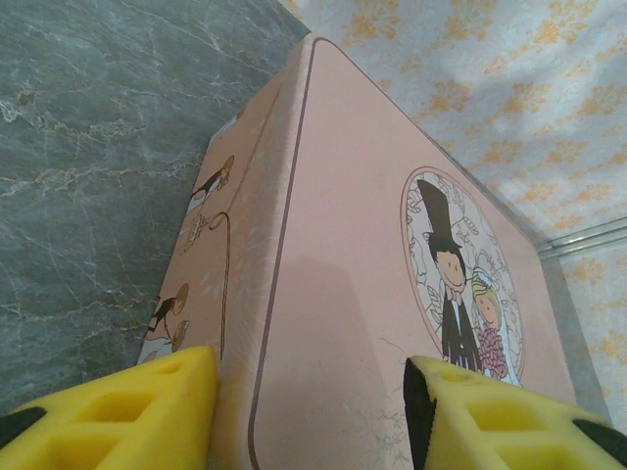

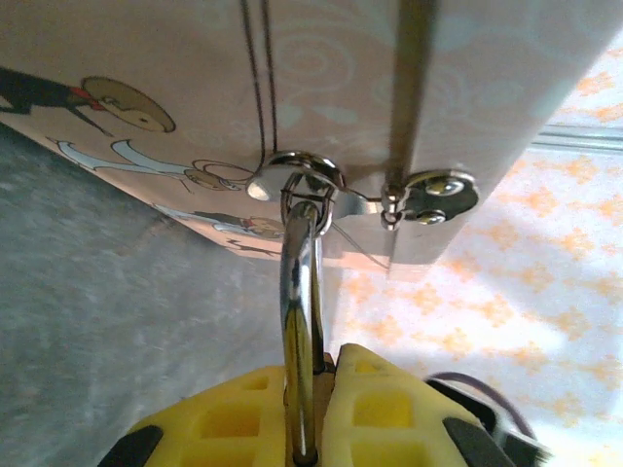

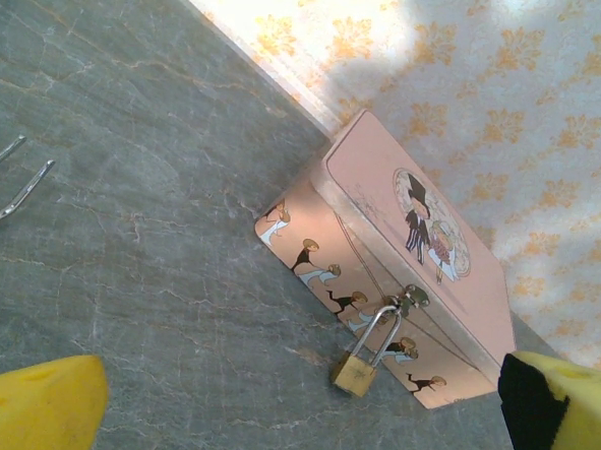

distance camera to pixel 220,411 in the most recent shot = 0.229 m
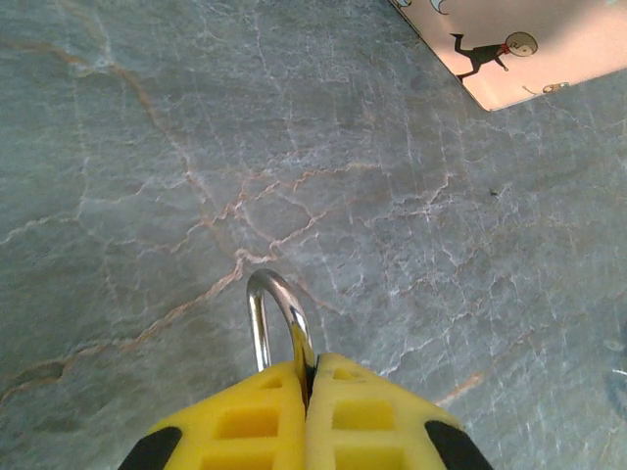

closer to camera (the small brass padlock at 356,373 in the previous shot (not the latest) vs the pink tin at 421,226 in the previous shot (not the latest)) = the small brass padlock
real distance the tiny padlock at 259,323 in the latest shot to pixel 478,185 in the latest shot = 0.130 m
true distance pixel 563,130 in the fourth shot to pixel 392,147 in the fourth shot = 0.149 m
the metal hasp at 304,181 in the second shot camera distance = 0.066 m
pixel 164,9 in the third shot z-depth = 0.416 m
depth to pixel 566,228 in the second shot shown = 0.695 m
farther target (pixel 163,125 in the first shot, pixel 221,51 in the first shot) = pixel 221,51 in the first shot
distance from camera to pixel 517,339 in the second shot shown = 0.674 m
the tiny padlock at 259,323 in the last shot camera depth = 0.122 m
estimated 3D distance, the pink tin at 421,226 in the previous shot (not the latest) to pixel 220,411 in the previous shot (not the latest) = 0.224 m
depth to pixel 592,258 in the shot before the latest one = 0.627 m
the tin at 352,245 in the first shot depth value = 0.128 m
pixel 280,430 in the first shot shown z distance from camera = 0.085 m
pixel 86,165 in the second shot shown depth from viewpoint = 0.082 m
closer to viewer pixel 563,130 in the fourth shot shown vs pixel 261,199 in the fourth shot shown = pixel 261,199 in the fourth shot shown
